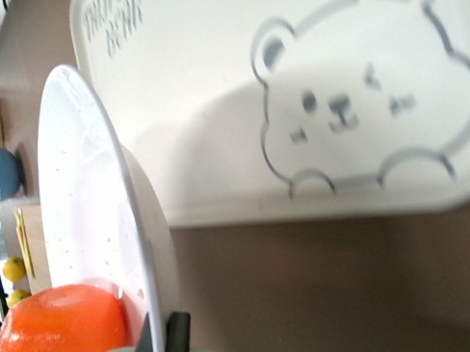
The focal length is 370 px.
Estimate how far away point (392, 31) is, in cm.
15.7
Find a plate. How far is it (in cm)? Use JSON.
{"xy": [107, 234], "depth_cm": 25.1}
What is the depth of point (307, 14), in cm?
18.7
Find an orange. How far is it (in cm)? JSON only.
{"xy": [72, 323], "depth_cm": 19.3}
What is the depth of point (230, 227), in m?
0.27
